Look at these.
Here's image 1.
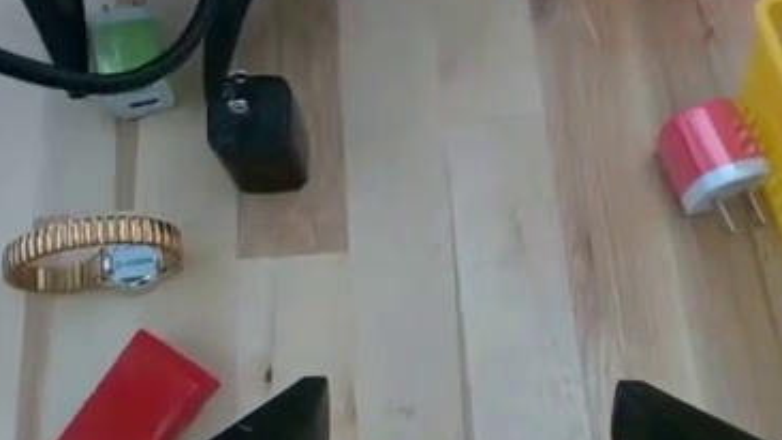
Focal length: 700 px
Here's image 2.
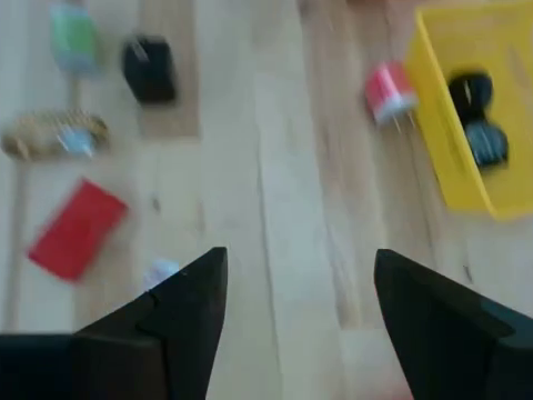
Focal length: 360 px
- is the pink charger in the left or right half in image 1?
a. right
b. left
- a.
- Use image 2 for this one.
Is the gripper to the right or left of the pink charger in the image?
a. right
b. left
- b.
